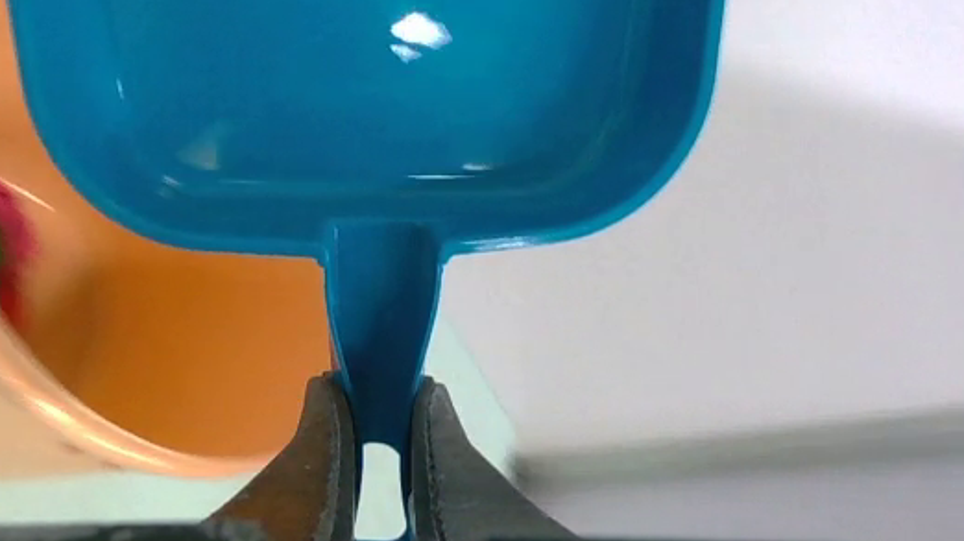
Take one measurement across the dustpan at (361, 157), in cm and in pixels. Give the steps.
True span ≈ 10.5 cm
Edges: (52, 157), (686, 157)
Span in pixels = 686 - 52 = 634 px
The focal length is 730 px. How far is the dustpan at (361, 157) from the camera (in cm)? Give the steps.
Distance = focal length × true span / span in pixels = 730 × 10.5 / 634 = 12.1 cm
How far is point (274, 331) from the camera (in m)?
0.402
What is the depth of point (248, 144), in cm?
13.5
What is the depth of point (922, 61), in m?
0.551
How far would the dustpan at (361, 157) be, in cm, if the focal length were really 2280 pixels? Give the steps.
Distance = focal length × true span / span in pixels = 2280 × 10.5 / 634 = 37.8 cm
